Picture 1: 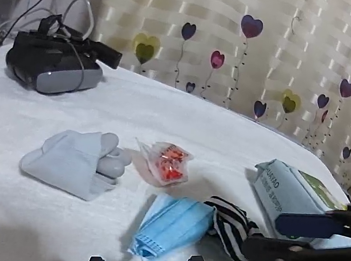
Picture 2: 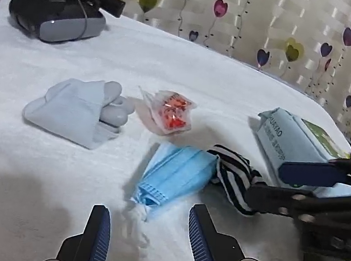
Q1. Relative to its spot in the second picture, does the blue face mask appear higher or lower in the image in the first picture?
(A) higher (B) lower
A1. B

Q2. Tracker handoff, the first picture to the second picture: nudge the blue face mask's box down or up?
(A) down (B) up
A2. B

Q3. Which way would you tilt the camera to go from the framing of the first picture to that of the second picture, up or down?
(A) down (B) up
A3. A

